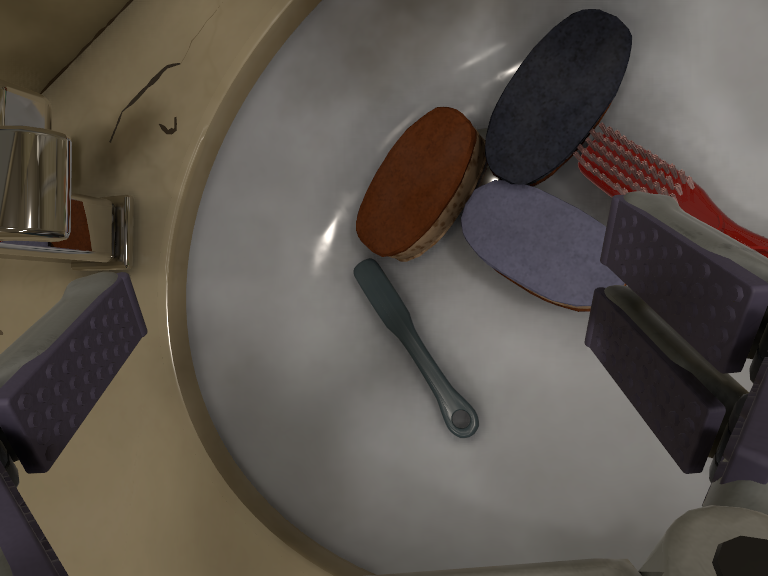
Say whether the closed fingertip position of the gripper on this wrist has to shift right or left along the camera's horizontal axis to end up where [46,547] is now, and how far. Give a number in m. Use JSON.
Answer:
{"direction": "left", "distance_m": 0.041}

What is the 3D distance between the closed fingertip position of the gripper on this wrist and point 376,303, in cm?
25.1

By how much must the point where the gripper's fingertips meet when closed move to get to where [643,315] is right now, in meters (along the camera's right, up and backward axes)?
(0.066, -0.007, 0.011)

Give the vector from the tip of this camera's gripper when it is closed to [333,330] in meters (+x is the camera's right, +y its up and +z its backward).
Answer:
(-0.038, -0.035, -0.271)

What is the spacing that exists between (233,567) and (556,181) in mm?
342

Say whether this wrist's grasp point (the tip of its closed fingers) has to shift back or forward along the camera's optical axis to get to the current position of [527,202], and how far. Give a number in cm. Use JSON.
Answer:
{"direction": "forward", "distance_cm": 20.4}

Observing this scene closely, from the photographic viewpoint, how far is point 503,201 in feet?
1.119

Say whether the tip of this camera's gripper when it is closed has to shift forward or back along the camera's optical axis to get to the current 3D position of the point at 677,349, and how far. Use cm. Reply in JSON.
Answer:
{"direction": "back", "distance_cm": 2.4}

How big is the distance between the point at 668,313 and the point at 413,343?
0.271 metres

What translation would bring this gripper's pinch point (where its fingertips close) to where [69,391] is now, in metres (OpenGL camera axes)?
(-0.060, -0.021, 0.031)

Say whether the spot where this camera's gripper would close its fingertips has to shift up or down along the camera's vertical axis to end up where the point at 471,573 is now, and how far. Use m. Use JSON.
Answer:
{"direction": "down", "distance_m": 0.025}

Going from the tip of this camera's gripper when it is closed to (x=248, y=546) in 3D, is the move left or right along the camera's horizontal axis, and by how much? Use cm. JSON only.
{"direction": "left", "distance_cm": 8.0}

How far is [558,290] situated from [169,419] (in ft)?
0.885

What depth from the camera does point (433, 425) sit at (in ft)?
1.192

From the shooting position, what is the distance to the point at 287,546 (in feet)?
0.968

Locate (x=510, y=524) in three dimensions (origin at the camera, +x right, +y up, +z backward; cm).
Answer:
(7.9, -14.7, -30.8)

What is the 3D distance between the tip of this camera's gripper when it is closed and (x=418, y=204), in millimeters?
234

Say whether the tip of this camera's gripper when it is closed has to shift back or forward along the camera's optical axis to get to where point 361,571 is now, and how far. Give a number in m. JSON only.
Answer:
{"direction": "forward", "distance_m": 0.161}

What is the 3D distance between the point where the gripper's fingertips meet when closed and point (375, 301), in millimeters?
251

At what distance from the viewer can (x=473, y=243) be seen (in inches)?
13.62
